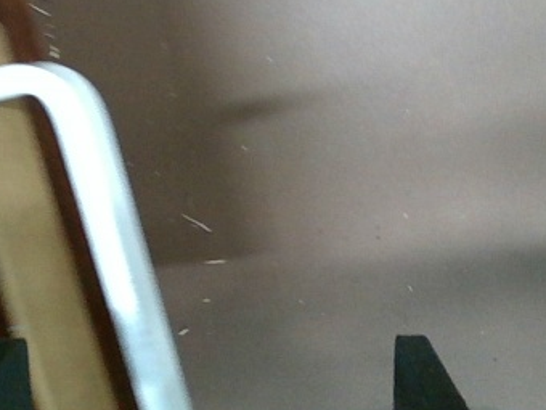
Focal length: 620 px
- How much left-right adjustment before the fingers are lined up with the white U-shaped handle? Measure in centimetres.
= 3.3 to the left
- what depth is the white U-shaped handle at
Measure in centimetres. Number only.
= 15.6
